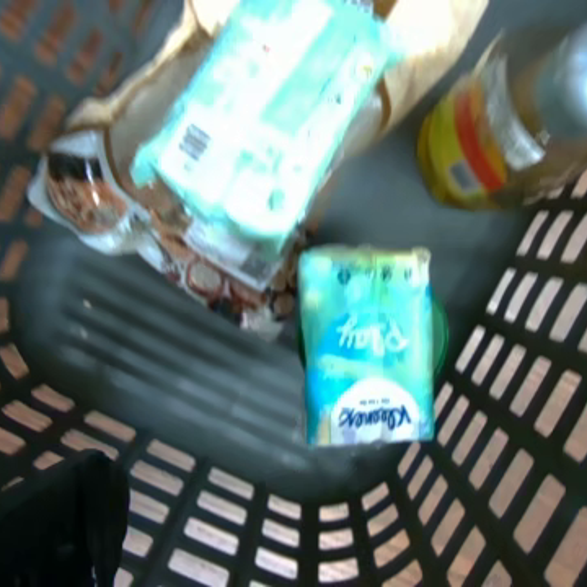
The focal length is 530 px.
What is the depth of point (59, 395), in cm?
27.7
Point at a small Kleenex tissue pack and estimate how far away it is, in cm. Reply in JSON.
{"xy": [364, 292], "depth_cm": 19.8}
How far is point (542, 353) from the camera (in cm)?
23.2
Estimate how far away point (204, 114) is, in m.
0.239
